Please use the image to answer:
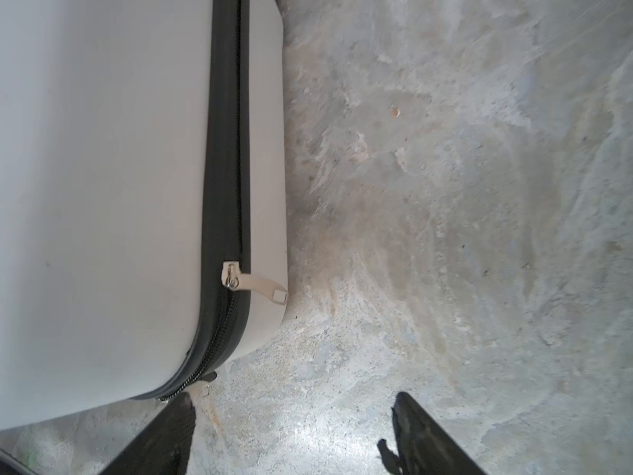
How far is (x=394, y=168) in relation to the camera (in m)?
0.24

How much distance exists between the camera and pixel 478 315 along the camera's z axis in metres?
0.20

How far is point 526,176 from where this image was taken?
205 millimetres

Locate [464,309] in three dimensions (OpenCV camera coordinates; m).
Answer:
(0.103, 0.049, 0.200)

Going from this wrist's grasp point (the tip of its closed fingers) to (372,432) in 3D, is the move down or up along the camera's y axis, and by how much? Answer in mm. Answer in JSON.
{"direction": "down", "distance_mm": 84}

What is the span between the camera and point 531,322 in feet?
0.61

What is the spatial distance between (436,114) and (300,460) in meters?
0.29

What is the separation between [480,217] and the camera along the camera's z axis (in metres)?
0.21

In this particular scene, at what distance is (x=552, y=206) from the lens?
0.20 metres

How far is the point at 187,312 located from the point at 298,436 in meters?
0.17

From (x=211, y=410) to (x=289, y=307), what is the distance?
13.0 cm

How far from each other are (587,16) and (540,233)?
14.1 centimetres

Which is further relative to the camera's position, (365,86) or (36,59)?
(365,86)

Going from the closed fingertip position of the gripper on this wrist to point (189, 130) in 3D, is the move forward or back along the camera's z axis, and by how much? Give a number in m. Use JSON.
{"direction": "forward", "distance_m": 0.041}

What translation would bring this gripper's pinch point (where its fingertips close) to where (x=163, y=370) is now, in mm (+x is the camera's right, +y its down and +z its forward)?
(-61, 2, 25)

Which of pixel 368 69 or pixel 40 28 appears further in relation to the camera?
pixel 368 69

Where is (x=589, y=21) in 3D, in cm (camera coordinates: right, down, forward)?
(18.0, -13.4, 21.3)

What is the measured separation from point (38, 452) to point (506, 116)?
67.8 cm

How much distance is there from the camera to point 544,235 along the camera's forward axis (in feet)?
0.64

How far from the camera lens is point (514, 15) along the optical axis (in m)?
0.23

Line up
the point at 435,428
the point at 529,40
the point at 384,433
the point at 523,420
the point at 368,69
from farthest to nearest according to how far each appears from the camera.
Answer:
the point at 368,69, the point at 529,40, the point at 384,433, the point at 523,420, the point at 435,428

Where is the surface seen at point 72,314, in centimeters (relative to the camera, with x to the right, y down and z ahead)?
(-8.2, 2.4, 7.9)

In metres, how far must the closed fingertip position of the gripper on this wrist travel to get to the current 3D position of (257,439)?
0.19

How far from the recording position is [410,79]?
0.812 feet

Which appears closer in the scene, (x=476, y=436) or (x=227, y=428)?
(x=476, y=436)

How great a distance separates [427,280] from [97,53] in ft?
0.73

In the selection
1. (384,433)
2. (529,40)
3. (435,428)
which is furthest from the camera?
(529,40)
